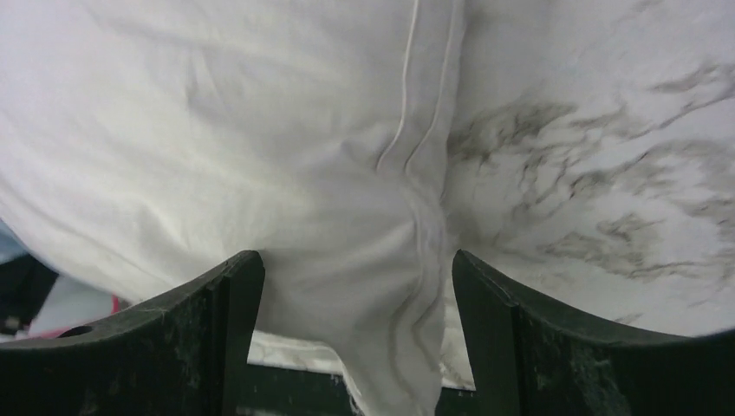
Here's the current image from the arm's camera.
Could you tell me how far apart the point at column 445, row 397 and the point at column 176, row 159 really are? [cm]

29.1

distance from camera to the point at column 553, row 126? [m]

0.257

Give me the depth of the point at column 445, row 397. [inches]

12.9

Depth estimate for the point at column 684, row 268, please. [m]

0.229

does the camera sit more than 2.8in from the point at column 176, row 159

yes

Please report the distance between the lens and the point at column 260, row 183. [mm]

153

